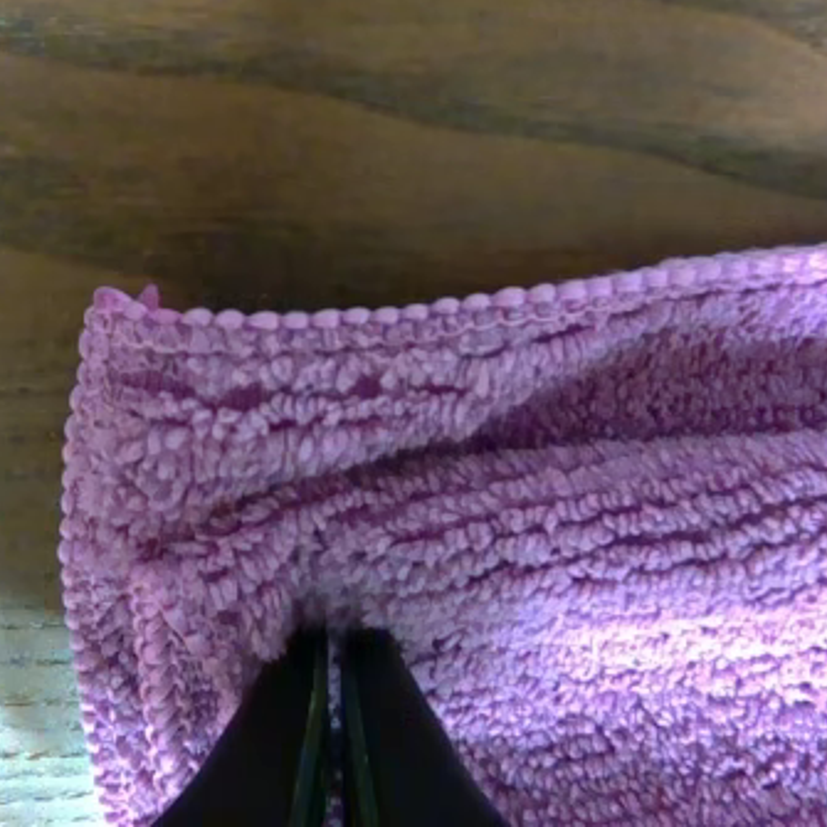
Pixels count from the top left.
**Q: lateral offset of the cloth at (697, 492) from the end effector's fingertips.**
right: 0.043 meters

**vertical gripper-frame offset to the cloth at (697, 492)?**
up: 0.021 meters

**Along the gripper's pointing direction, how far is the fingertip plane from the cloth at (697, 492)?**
approximately 0.005 meters

